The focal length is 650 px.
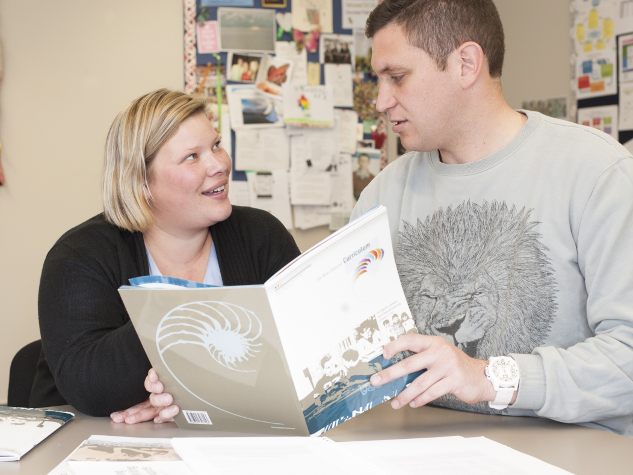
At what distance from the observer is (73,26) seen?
3.09 m

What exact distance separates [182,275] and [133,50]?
80.4 inches

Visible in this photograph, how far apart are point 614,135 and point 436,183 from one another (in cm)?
190

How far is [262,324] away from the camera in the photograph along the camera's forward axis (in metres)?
0.84

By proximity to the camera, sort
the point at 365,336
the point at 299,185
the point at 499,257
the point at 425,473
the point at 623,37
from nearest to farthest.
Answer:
1. the point at 425,473
2. the point at 365,336
3. the point at 499,257
4. the point at 623,37
5. the point at 299,185

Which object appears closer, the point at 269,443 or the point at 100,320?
the point at 269,443

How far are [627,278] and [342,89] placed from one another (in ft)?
8.64

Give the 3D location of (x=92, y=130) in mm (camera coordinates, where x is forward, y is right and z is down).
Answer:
(3145, -1089, -521)

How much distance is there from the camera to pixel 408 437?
3.17ft

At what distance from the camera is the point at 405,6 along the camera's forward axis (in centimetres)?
127

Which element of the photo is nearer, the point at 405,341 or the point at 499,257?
the point at 405,341

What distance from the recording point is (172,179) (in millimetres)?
1459

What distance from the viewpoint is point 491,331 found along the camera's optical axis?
1.21 m

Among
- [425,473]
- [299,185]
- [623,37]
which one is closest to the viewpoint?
[425,473]

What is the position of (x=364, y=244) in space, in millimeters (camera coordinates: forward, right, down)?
(903, 66, 10)

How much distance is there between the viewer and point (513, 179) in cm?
123

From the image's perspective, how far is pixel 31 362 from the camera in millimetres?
1513

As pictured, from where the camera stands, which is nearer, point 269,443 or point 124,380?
point 269,443

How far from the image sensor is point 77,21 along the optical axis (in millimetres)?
3095

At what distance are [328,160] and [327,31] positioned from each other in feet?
2.24

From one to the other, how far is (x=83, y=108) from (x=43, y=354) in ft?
6.41

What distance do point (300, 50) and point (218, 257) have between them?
6.98 ft

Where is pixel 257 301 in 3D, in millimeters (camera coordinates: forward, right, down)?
(816, -74, 80)
